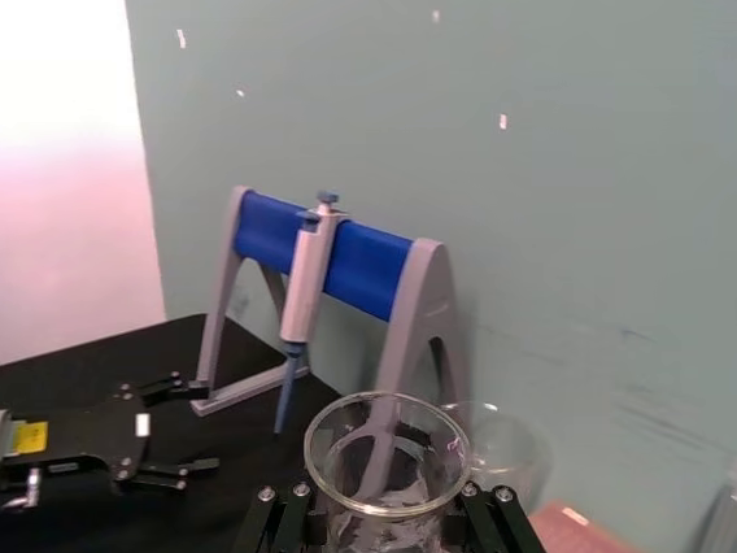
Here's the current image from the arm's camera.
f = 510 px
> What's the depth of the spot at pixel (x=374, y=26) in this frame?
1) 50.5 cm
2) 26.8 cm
1
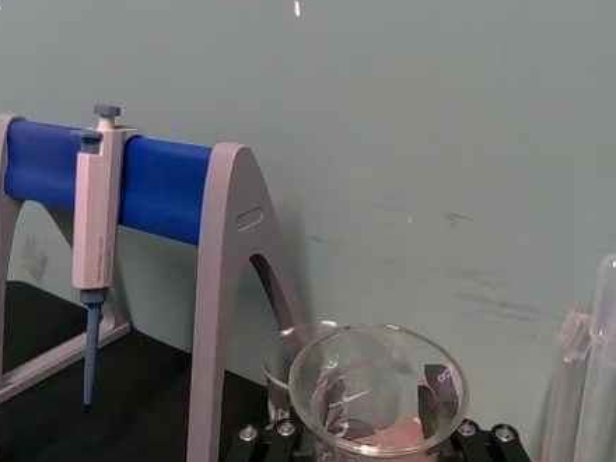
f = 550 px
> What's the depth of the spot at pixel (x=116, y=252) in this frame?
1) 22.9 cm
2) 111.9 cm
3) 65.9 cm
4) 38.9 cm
3
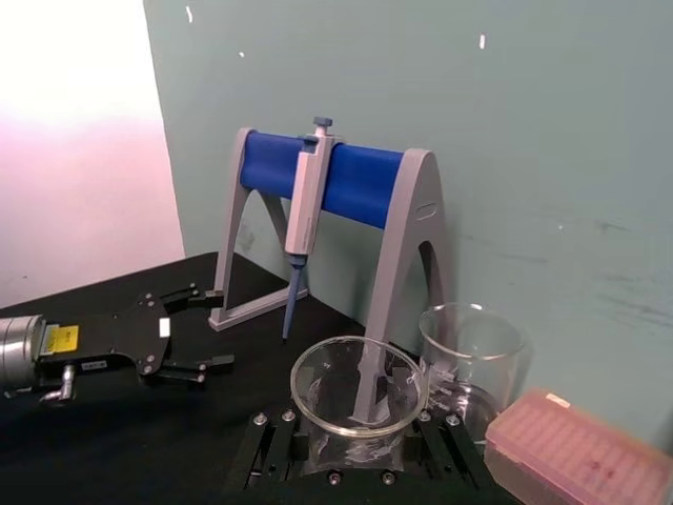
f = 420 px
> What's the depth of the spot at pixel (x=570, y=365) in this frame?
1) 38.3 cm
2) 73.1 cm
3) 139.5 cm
1
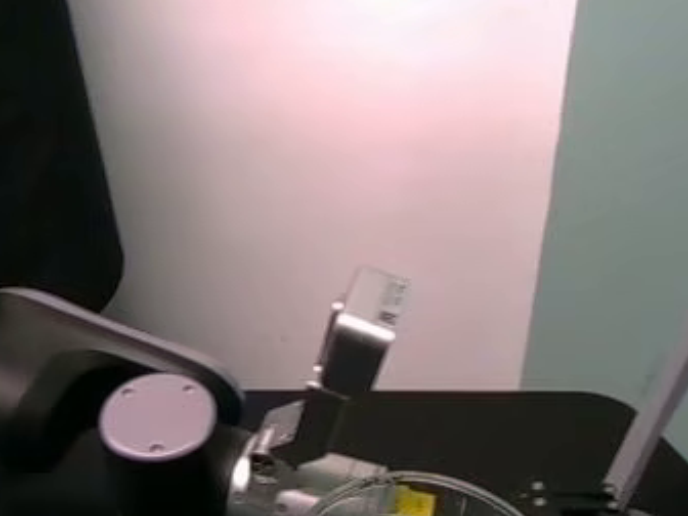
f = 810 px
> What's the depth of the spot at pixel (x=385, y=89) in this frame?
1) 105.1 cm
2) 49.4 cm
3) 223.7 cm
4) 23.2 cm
1
